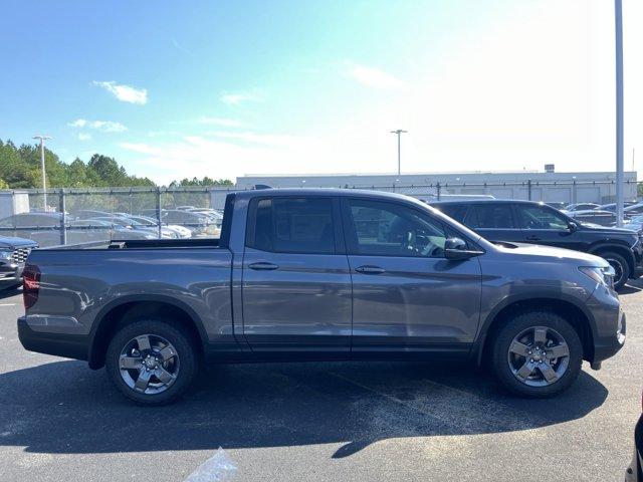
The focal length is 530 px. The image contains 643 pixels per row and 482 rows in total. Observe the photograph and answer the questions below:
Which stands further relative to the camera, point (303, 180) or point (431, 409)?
point (303, 180)

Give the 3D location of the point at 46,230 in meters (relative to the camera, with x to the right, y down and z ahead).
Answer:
(-8.50, -0.33, 16.41)

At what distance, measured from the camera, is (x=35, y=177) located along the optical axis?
70812mm

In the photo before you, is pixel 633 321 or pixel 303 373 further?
pixel 633 321

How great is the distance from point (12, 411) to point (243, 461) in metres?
2.38

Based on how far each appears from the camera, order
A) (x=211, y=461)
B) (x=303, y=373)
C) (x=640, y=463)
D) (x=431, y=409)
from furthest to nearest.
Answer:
(x=303, y=373), (x=431, y=409), (x=211, y=461), (x=640, y=463)

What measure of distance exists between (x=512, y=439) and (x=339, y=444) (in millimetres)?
1297

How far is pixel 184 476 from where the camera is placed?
3.51 meters

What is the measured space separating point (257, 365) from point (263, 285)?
5.77 feet

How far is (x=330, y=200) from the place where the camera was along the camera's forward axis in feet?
15.7

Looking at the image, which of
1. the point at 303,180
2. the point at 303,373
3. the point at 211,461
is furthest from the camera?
the point at 303,180

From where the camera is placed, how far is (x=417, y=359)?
470cm

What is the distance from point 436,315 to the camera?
4.57m

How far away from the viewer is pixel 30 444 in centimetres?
401

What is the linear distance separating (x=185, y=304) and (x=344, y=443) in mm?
1745

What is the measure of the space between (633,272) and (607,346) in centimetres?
662

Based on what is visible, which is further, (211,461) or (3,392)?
(3,392)

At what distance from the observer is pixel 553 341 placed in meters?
4.70

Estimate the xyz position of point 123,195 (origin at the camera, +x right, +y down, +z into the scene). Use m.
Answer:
(-6.40, -1.47, 17.11)

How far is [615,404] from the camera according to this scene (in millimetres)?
4578

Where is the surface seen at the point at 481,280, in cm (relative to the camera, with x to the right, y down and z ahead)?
(138, 34, 456)

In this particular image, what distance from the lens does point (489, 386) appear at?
5.10 m

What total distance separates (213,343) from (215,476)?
1302mm
